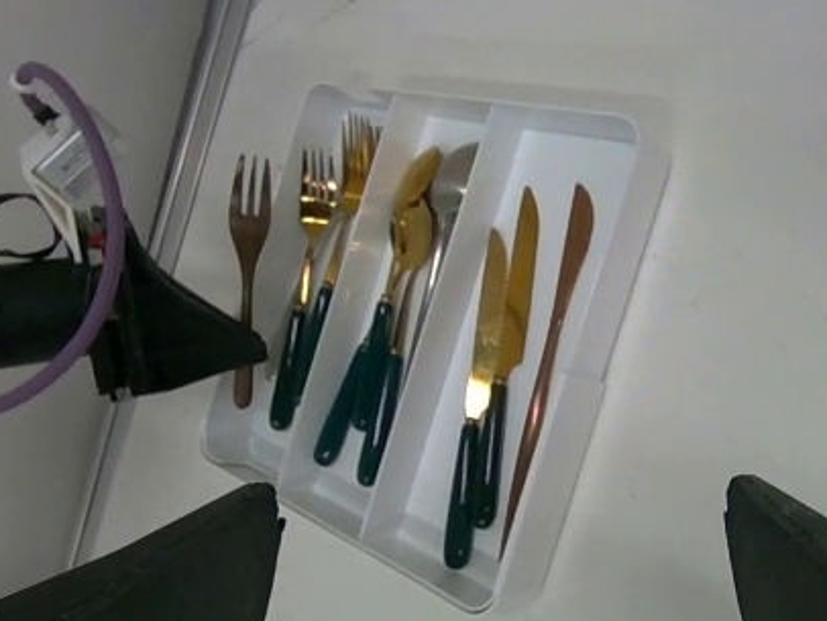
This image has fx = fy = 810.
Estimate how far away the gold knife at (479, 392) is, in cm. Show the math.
Physical span: about 19.3 cm
Edge pixels: (454, 568), (502, 236)
Apparent span = sqrt((502 - 454)^2 + (568 - 236)^2) = 335 px
Depth = focal length * physical span / apparent span = 810 * 19.3 / 335 = 46.7 cm
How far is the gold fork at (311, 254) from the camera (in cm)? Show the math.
Physical span: about 18.9 cm
Edge pixels: (290, 422), (324, 151)
Apparent span = sqrt((324 - 290)^2 + (422 - 151)^2) = 273 px
Depth = focal length * physical span / apparent span = 810 * 18.9 / 273 = 56.1 cm
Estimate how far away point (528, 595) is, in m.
0.429
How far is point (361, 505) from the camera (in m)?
0.510
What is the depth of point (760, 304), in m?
0.388
